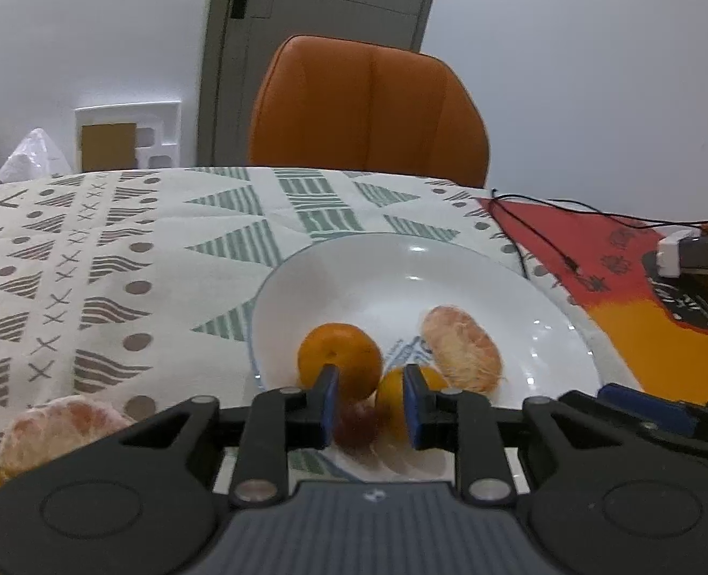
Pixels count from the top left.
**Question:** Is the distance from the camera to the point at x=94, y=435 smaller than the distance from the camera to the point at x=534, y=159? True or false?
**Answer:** True

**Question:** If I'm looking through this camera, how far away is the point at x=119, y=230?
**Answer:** About 29.0 centimetres

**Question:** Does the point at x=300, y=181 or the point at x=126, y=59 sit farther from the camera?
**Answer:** The point at x=126, y=59

